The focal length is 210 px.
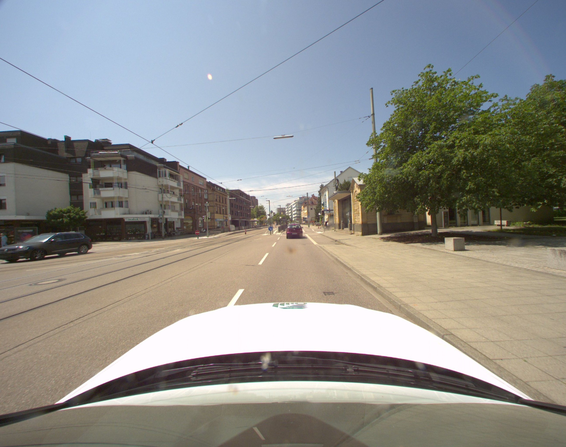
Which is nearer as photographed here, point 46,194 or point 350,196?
point 350,196

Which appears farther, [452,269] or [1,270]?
[1,270]

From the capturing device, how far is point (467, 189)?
9.70 meters

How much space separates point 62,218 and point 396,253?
3649 cm

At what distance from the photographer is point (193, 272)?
6805 millimetres

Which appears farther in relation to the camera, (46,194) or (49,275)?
(46,194)

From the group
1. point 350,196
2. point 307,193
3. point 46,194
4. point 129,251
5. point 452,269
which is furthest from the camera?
point 307,193

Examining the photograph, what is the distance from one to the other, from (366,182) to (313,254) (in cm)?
645

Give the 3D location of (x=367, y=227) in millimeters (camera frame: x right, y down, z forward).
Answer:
(7098, 499, 18630)

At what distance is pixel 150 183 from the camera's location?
3462cm

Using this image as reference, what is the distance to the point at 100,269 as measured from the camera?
8.20 meters

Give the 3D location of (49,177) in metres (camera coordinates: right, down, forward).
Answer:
(-32.45, -6.04, 28.99)

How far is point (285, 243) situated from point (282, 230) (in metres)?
21.9

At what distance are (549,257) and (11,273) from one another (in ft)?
58.8

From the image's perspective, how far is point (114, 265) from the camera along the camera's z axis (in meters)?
8.99

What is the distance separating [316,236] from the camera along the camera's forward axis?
2302 cm

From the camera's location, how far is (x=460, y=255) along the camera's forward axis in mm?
7318

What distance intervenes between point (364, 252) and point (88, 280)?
9977mm

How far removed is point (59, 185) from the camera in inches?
1187

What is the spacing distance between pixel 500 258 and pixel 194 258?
448 inches

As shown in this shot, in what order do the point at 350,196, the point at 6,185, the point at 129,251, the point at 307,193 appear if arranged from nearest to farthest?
the point at 129,251
the point at 350,196
the point at 6,185
the point at 307,193

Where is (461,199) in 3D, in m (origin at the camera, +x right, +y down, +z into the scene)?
(7.95, -1.03, 9.66)

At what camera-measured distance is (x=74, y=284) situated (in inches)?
240
